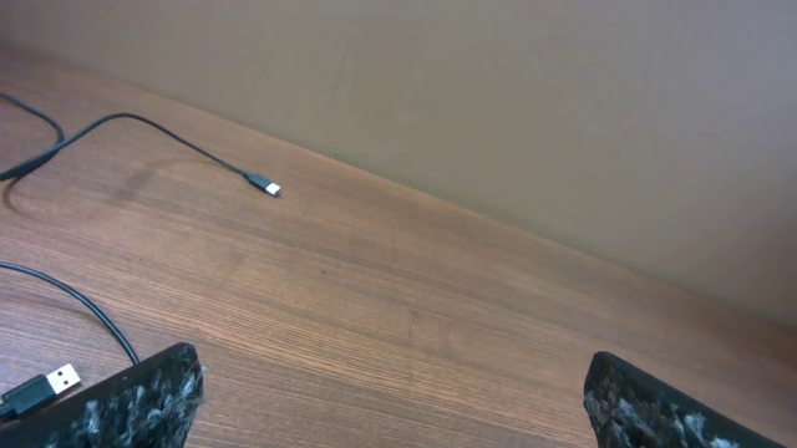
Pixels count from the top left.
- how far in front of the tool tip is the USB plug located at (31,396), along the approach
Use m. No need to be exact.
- 0.08 meters
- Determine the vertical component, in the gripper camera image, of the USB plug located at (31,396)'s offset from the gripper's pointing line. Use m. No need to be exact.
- 0.10 meters down
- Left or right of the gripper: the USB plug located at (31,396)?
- Left
